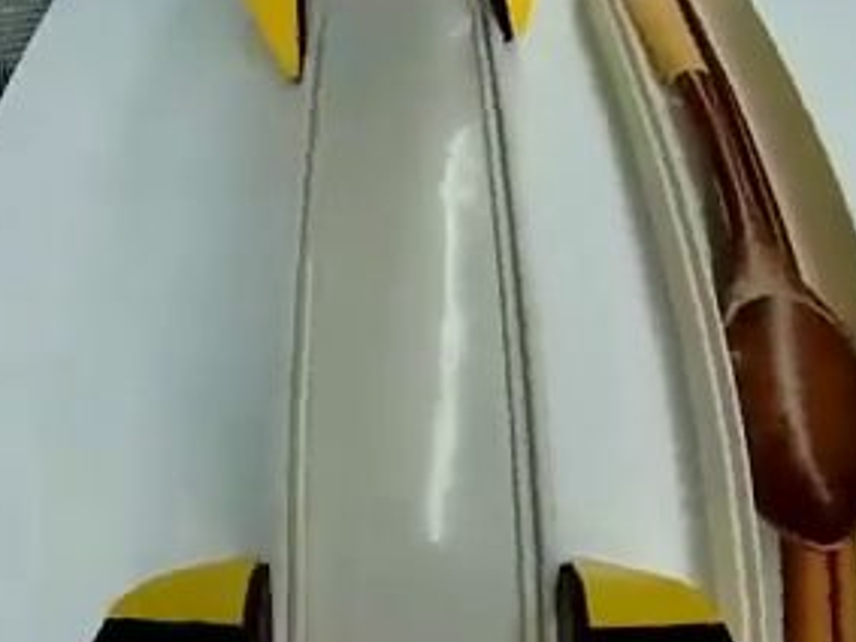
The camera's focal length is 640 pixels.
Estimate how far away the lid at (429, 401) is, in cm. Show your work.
Actual span ≈ 5.1 cm
Endpoints: (291, 401), (530, 401)
Span in pixels = 530 − 291 = 239 px
Distance = focal length × actual span / span in pixels = 640 × 5.1 / 239 = 13.7 cm
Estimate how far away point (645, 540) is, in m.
0.123
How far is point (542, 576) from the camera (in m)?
0.116
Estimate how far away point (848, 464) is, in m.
0.102
